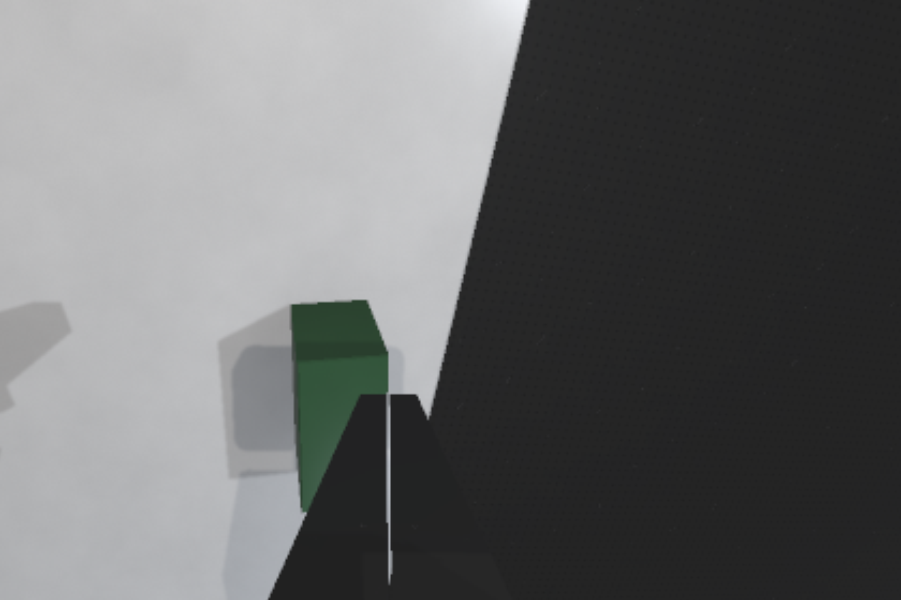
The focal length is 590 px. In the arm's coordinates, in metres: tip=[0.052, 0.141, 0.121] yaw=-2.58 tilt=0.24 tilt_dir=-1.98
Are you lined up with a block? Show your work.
Block: pixel (331, 380)
Where the gripper would land: (319, 205)
Error right in the image ≈ -0.002 m
Error up in the image ≈ -0.064 m
Image right, in the arm's axes = (cos(yaw), sin(yaw)) = (cos(-2.58), sin(-2.58)) = (-0.846, -0.533)
Image up, in the arm's axes = (-sin(yaw), cos(yaw)) = (0.533, -0.846)
Move = error right × image right + error up × image up = -0.002 × (-0.846, -0.533) + (-0.064) × (0.533, -0.846) = (-0.032, 0.055) m
New position = tip + move = (0.052, 0.141) + (-0.032, 0.055) = (0.020, 0.196) m
Length of the move = √((-0.032)² + 0.055²) = 0.064 m
Lined up (within 0.02 m)? 0.064 ≥ 0.02, so no
